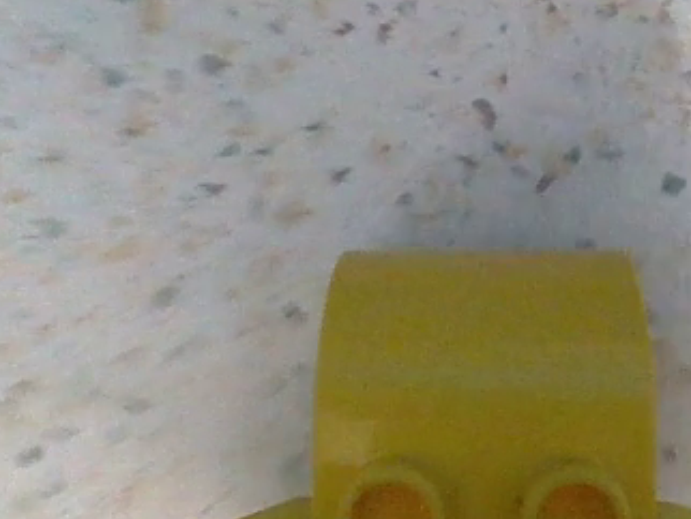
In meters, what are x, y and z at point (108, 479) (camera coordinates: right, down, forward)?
(-0.031, 0.030, 0.118)

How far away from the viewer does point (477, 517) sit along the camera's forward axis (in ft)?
0.250

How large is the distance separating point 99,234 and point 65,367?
0.019 metres

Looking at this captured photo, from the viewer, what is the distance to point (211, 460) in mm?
115

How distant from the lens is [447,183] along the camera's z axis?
107 mm

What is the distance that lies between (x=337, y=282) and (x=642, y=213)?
4.2 centimetres

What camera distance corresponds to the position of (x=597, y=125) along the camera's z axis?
4.06 inches

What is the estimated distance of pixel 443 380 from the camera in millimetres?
78

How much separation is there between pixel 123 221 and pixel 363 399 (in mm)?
51

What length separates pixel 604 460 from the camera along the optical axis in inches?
2.96

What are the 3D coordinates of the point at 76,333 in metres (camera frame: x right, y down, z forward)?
(-0.035, 0.010, 0.118)

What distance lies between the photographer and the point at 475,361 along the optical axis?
7.9 centimetres

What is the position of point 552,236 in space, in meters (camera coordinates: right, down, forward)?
(0.027, -0.003, 0.105)

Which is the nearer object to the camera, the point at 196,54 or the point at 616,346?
the point at 616,346

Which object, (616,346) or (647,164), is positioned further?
(647,164)

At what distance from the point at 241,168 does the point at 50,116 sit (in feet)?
0.087

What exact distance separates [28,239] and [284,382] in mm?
39

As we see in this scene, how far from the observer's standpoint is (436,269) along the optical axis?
0.296 ft

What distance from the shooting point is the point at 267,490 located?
0.375ft

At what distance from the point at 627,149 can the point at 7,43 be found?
0.082 m

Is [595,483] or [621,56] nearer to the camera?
[595,483]
